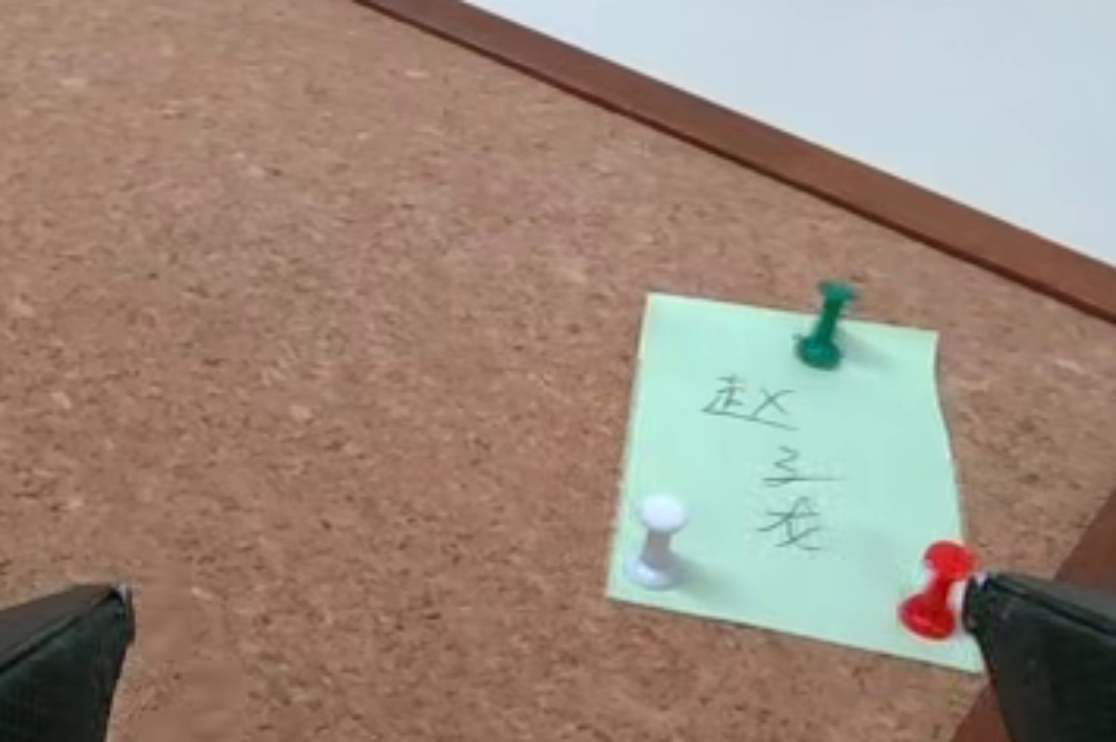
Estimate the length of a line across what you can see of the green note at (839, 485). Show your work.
True size ≈ 5.1 cm
Edge pixels: (625, 456), (961, 502)
Size in pixels = √((961 − 625)² + (502 − 456)²) = 339 px
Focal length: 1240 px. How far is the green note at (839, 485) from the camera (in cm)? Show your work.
Distance from the camera = focal length × true size ÷ size in pixels = 1240 × 5.1 ÷ 339 = 18.7 cm
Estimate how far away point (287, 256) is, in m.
0.218
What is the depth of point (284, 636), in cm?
15.4
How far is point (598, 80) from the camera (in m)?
0.281
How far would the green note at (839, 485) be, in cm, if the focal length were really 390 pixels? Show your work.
Distance from the camera = focal length × true size ÷ size in pixels = 390 × 5.1 ÷ 339 = 5.9 cm
